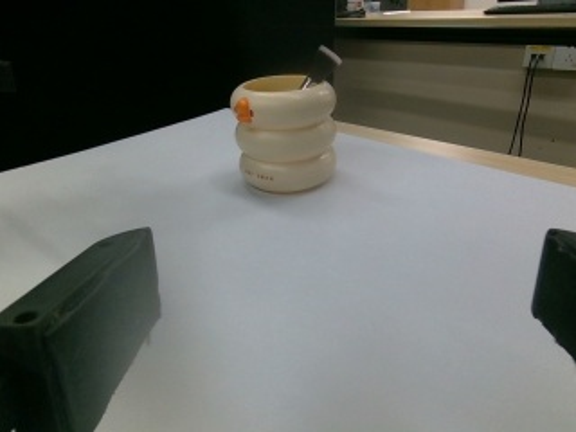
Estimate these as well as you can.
Q1. The cup at 287,125 is how far from the makeup brush at 326,60?
A1. Around 7 cm

Q2. Would a 21 cm slot accommodate the cup at 287,125 widthwise? (yes/no)
A2. Yes

